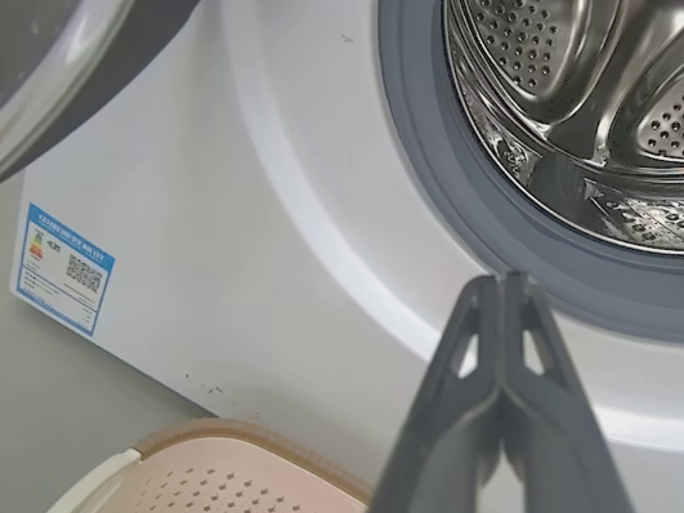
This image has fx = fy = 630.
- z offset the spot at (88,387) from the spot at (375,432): 83 millimetres
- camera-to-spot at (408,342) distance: 438 millimetres
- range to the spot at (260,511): 492 millimetres
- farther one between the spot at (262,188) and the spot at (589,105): the spot at (589,105)
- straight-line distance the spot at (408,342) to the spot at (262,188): 137 millimetres
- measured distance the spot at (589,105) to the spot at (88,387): 559 millimetres
